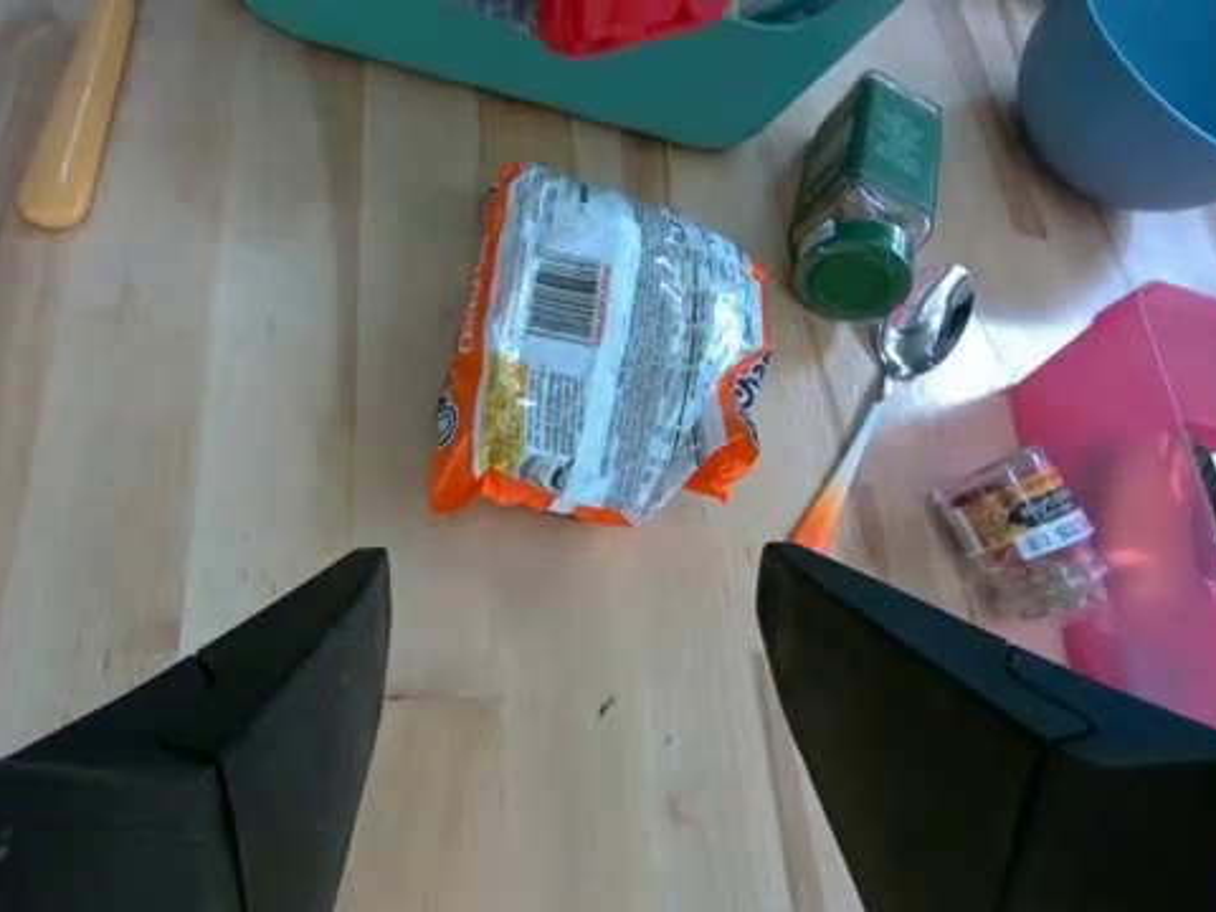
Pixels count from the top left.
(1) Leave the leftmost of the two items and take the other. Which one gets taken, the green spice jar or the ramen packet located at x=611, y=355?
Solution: The green spice jar.
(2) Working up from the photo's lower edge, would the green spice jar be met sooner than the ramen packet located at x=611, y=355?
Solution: No.
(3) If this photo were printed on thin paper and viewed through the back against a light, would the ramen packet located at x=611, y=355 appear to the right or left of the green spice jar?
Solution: Right.
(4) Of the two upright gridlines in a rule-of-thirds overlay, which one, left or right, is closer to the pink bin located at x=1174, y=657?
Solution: Right.
